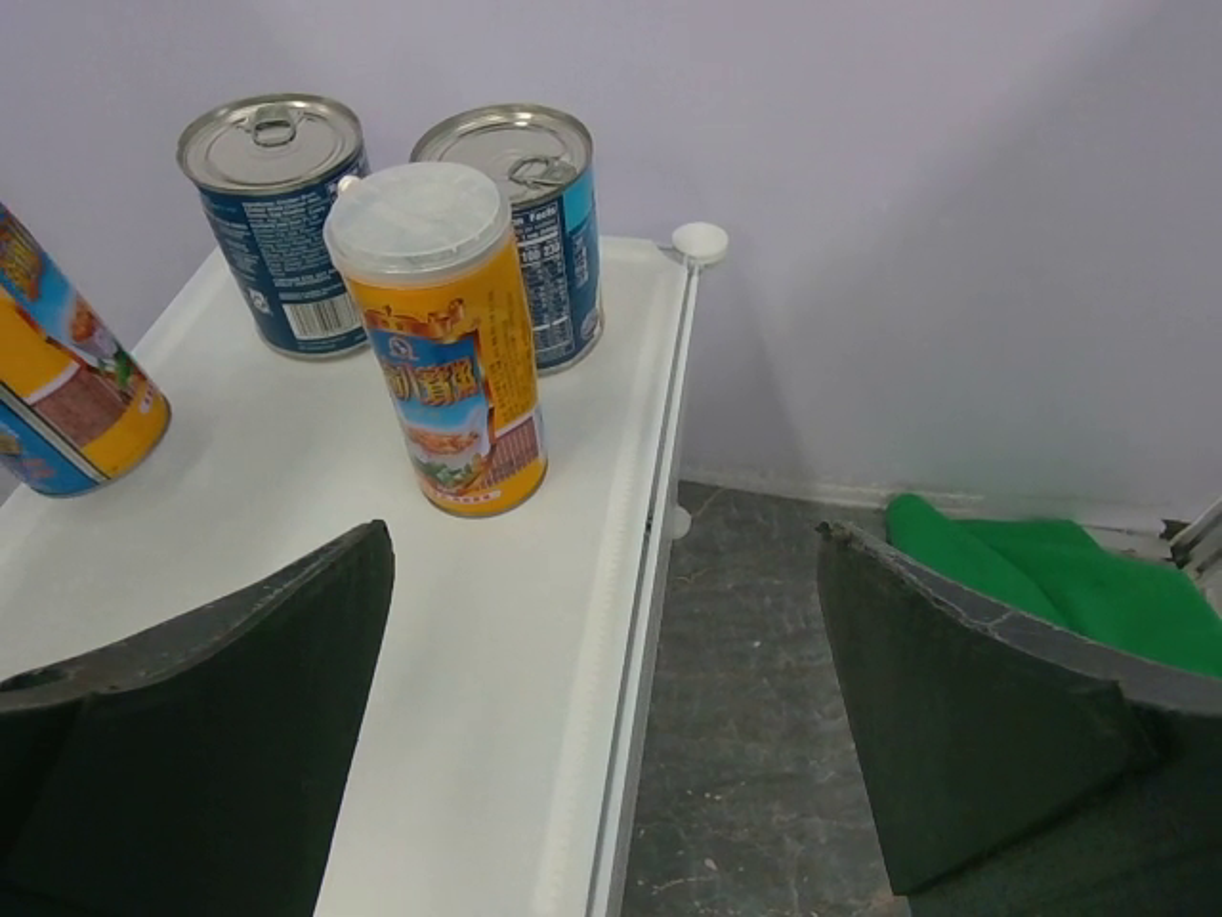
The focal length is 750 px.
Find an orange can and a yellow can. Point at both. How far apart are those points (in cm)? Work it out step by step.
Orange can: at (83, 411), depth ≈ 28.7 cm
Yellow can: at (417, 234), depth ≈ 25.2 cm
Offset across the image ≈ 15.1 cm
Depth offset = 28.7 − 25.2 = 3.5 cm
Straight-line distance = √(offset across the image² + depth offset²) = √(15.1² + 3.5²) = 15.5 cm
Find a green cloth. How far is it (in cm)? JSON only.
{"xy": [1045, 568], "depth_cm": 63.4}
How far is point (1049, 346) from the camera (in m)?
0.563
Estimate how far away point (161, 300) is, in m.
0.744
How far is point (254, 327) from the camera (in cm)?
43.1
